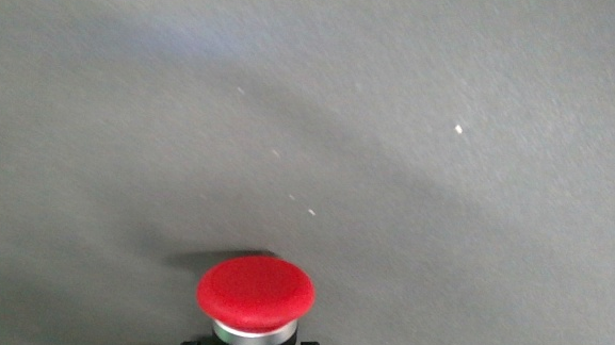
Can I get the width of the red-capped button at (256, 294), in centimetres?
3.9cm
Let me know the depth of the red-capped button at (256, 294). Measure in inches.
5.4in
